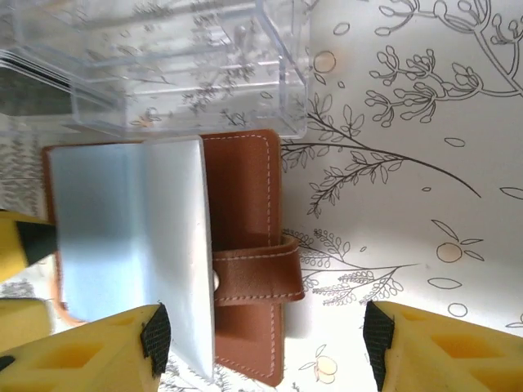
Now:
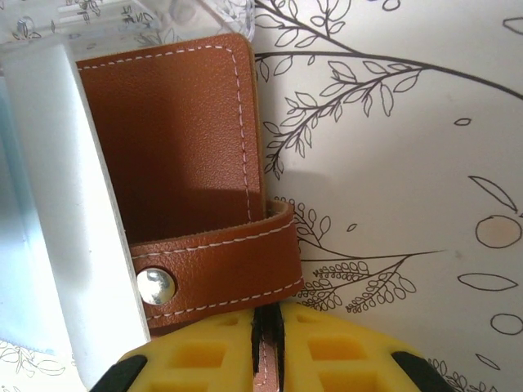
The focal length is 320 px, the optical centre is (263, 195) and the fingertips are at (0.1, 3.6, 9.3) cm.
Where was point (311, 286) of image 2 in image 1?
[336, 287]
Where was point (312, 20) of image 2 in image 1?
[341, 127]
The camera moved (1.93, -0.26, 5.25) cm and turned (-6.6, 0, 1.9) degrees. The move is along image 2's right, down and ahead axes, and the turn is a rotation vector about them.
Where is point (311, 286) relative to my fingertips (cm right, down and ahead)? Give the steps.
In image 1: (336, 287)
Lens distortion: small
With the camera's turn undone = (336, 287) rotated by (6.6, 0, -1.9) degrees = (336, 246)
Parallax in y = 246 − 286 = -40 px
Pixels from centre = 246 − 195 = 51 px
Depth = (focal length × move down − pixels from centre × move ahead) / parallax = (320 × (-0.26) − 51 × 5.25) / (-40) = (-83.2 − 267.75) / (-40) = -350.95 / (-40) = 8.8 cm
Right of the camera = (x − centre x) × depth / focal length = (311 − 263) × 8.8 / 320 = 1.3 cm
Down from the camera = (y − centre y) × depth / focal length = (286 − 195) × 8.8 / 320 = 2.5 cm
From the fingertips = (right, down, depth) − fingertips = (1.3, 2.5, 8.8) − (0.1, 3.6, 9.3) = (1.2, -1.1, -0.5) cm
Would the fingertips close on that exact spot? maybe
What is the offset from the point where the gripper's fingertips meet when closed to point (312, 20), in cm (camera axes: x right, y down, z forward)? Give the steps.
In image 1: (341, 127)
Lens distortion: small
With the camera's turn undone = (341, 127) rotated by (6.6, 0, -1.9) degrees = (341, 85)
Parallax in y = 85 − 20 = 65 px
Pixels from centre = 85 − 195 = -110 px
Depth = (focal length × move down − pixels from centre × move ahead) / parallax = (320 × (-0.26) − (-110) × 5.25) / 65 = (-83.2 − (-577.5)) / 65 = 494.3 / 65 = 7.6 cm
Right of the camera = (x − centre x) × depth / focal length = (312 − 263) × 7.6 / 320 = 1.2 cm
Down from the camera = (y − centre y) × depth / focal length = (20 − 195) × 7.6 / 320 = -4.2 cm
From the fingertips = (right, down, depth) − fingertips = (1.2, -4.2, 7.6) − (0.1, 3.6, 9.3) = (1.1, -7.8, -1.7) cm
Would the fingertips close on that exact spot? no
